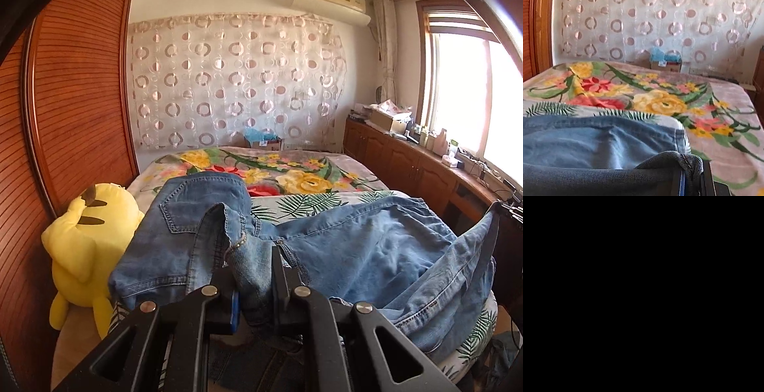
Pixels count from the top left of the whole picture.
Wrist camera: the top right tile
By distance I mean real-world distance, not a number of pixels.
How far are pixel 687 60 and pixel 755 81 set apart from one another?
0.751 meters

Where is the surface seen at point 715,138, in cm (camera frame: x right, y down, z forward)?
(28.6, 15.9, 75.4)

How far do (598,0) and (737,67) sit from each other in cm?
164.5

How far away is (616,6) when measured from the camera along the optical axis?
197.9 centimetres

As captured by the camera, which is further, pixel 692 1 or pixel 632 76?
pixel 692 1

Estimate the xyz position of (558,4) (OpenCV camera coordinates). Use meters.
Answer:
(-1.053, -1.101, 2.073)

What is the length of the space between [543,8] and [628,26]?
3.376ft

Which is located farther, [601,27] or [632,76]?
[601,27]

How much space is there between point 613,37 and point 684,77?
3.532 feet

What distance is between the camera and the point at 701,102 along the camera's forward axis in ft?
3.428

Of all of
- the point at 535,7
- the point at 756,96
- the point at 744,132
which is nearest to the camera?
the point at 744,132

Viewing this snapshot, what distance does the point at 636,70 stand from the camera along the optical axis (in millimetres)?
1431

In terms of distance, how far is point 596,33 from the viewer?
212.1cm

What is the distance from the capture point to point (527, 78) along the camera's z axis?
1.302 m

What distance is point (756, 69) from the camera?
6.156 feet

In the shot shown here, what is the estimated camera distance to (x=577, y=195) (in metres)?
0.146

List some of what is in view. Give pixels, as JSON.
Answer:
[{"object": "jeans", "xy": [534, 162]}]

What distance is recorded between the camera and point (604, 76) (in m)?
1.278
